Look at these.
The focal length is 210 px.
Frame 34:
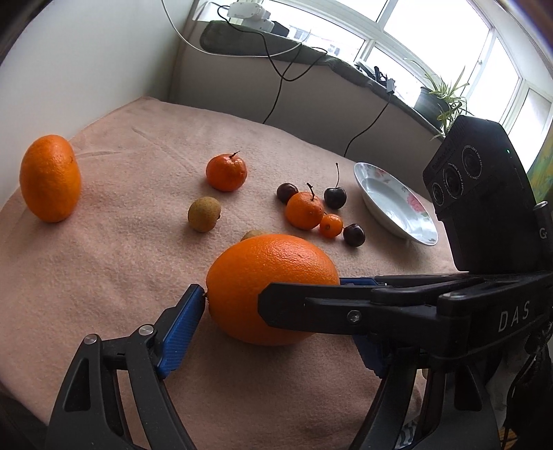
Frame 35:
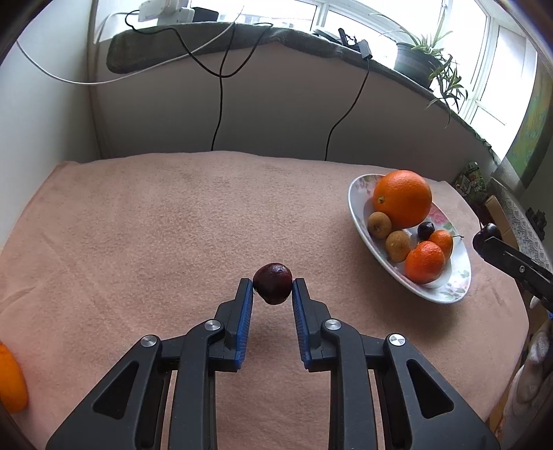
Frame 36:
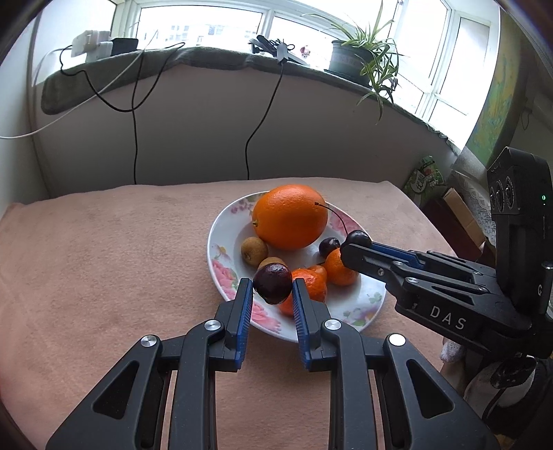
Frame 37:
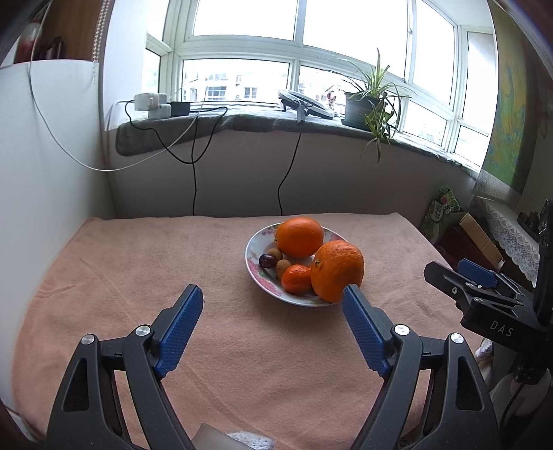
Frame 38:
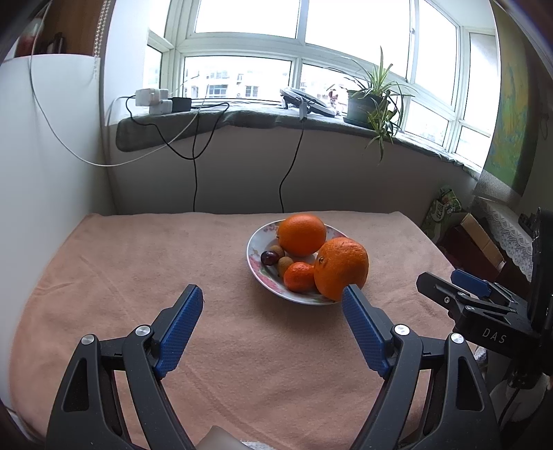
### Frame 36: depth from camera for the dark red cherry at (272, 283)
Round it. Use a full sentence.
Along the camera's viewing axis, the dark red cherry at (272, 283) is 5 inches out.

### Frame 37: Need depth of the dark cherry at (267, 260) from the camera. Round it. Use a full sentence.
The z-distance from the camera to the dark cherry at (267, 260) is 12 inches.

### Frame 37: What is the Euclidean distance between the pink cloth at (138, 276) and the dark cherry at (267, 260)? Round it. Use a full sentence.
The real-world distance between the pink cloth at (138, 276) and the dark cherry at (267, 260) is approximately 8 inches.

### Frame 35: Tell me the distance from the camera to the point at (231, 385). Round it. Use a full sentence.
By my estimate, the point at (231, 385) is 4 inches from the camera.

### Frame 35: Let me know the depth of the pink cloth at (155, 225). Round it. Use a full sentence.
The camera sees the pink cloth at (155, 225) at a depth of 7 inches.

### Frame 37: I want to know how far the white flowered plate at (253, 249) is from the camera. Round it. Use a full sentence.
The white flowered plate at (253, 249) is at a depth of 13 inches.

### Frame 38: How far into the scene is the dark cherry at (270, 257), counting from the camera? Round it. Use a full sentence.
Along the camera's viewing axis, the dark cherry at (270, 257) is 11 inches out.

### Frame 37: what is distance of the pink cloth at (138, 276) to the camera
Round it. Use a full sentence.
From the lens, the pink cloth at (138, 276) is about 11 inches away.

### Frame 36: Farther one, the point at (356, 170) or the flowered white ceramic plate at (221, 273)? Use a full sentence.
Of the point at (356, 170) and the flowered white ceramic plate at (221, 273), the more remote from the camera is the point at (356, 170).

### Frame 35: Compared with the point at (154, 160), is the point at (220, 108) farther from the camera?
Yes.

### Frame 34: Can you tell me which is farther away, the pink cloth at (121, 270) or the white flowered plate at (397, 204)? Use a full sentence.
Of the pink cloth at (121, 270) and the white flowered plate at (397, 204), the camera is farther from the white flowered plate.

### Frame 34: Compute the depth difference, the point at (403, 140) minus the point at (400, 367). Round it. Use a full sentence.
Along the optical axis, the point at (403, 140) lies beyond the point at (400, 367) by 18 inches.

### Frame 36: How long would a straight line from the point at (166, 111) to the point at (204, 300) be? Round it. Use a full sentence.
The segment joining the point at (166, 111) and the point at (204, 300) has a length of 13 inches.

